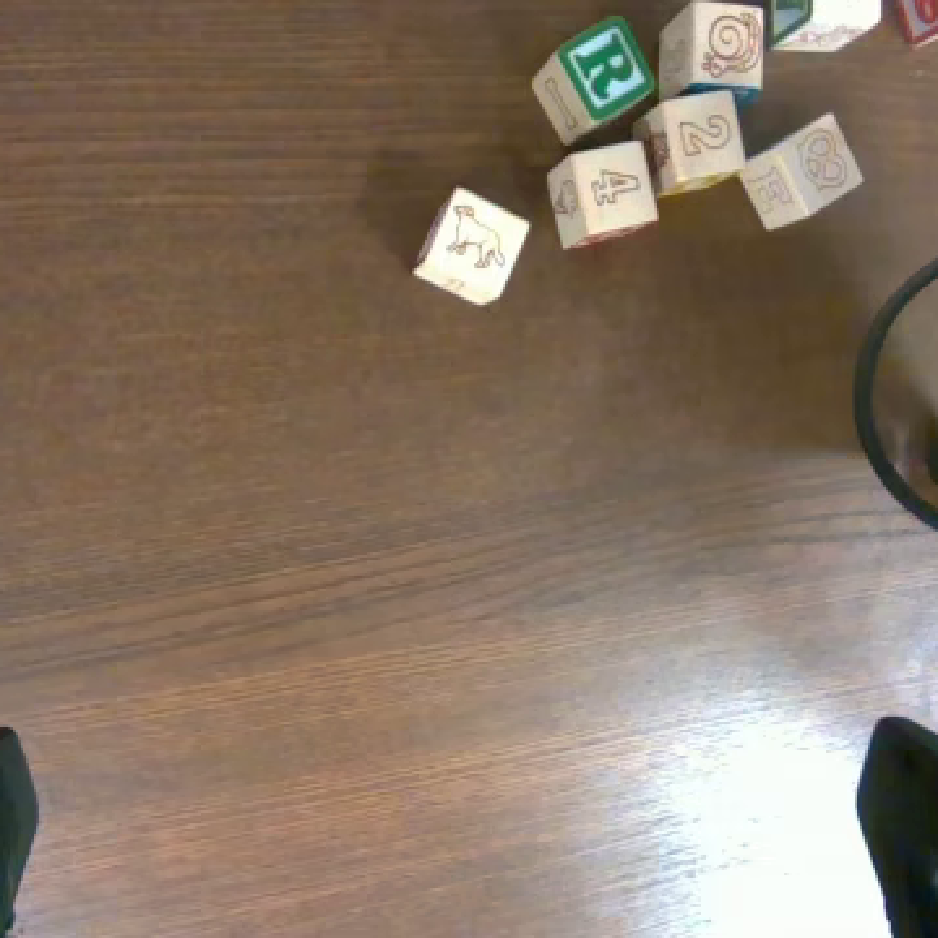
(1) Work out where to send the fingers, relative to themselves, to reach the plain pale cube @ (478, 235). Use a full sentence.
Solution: The TCP reaches the plain pale cube @ (478, 235) after a tool-frame translation of 9 millimetres to the right, 14 millimetres up and 239 millimetres forward.
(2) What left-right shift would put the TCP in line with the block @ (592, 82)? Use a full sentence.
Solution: I need to move sideways to line up with the block @ (592, 82), and the move is 51 millimetres to the right.
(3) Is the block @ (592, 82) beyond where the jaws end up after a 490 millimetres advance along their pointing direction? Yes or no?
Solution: No
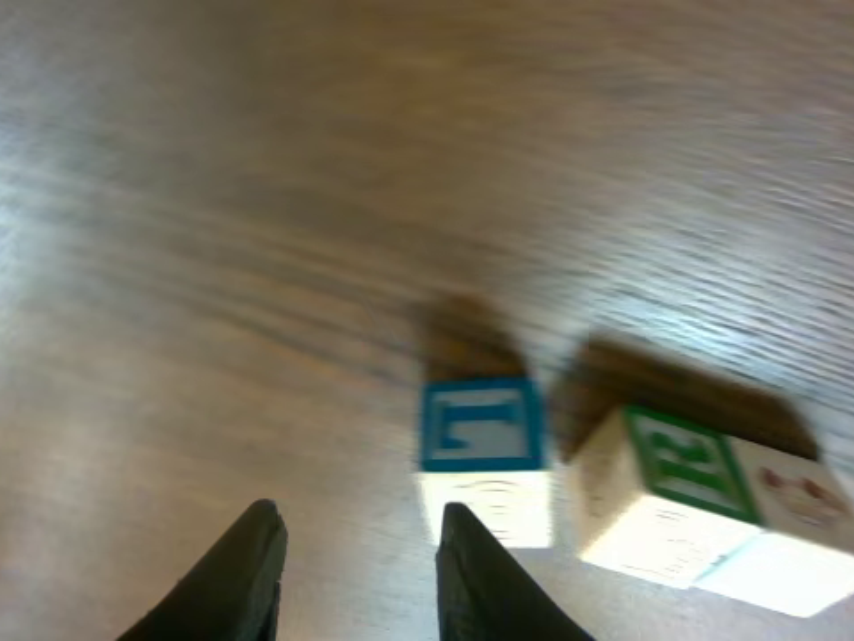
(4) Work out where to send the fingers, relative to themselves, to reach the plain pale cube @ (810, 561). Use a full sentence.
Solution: The TCP reaches the plain pale cube @ (810, 561) after a tool-frame translation of 103 millimetres to the right, 33 millimetres down and 24 millimetres forward.
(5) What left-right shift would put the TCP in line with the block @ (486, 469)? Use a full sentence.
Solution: I need to move sideways to line up with the block @ (486, 469), and the move is 30 millimetres to the right.
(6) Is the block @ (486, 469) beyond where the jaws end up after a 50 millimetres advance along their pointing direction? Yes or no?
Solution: No
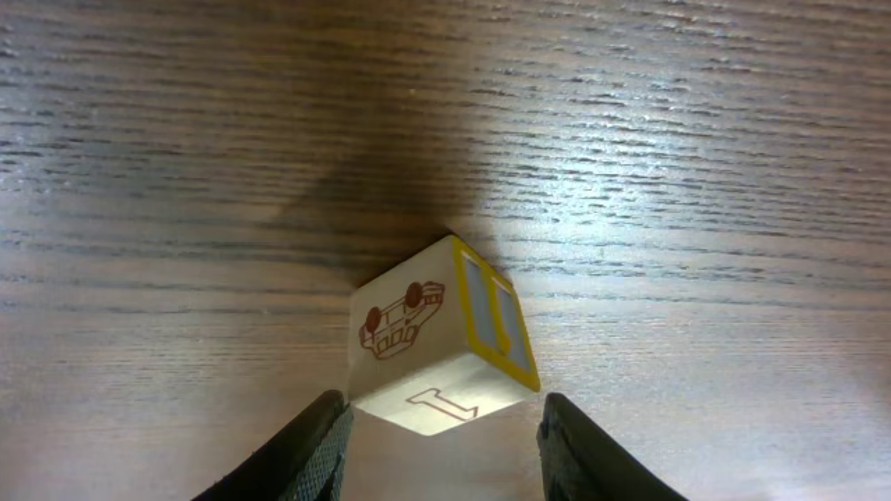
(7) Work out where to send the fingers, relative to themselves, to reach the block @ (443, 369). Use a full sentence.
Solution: The TCP reaches the block @ (443, 369) after a tool-frame translation of 1 millimetre to the right, 15 millimetres up and 4 millimetres back.
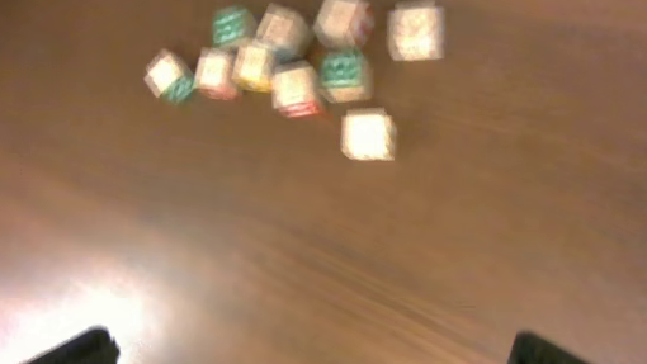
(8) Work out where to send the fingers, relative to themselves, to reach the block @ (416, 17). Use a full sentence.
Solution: The TCP reaches the block @ (416, 17) after a tool-frame translation of 82 millimetres to the right, 68 millimetres up and 283 millimetres forward.
